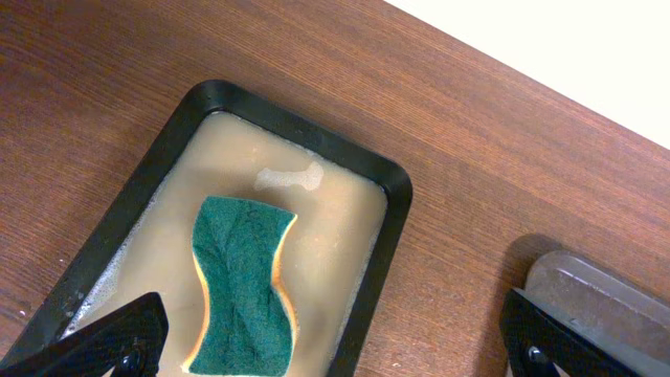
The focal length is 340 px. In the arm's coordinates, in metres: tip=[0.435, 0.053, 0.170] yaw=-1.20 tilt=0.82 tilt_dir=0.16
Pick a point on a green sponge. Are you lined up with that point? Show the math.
Green sponge: at (243, 283)
Where the gripper would land if lowered straight down: (285, 308)
Gap right in the picture ≈ -0.028 m
Gap up in the picture ≈ 0.015 m
Picture right, in the arm's axes = (cos(yaw), sin(yaw)) = (cos(-1.20), sin(-1.20)) = (0.362, -0.932)
Picture up, in the arm's axes = (-sin(yaw), cos(yaw)) = (0.932, 0.362)
Move = gap right × picture right + gap up × picture up = -0.028 × (0.362, -0.932) + 0.015 × (0.932, 0.362) = (0.004, 0.032) m
Goal = tip + move = (0.435, 0.053) + (0.004, 0.032) = (0.439, 0.085) m
Length of the move = √(0.004² + 0.032²) = 0.032 m
Lined up (within 0.02 m)? 0.032 ≥ 0.02, so no
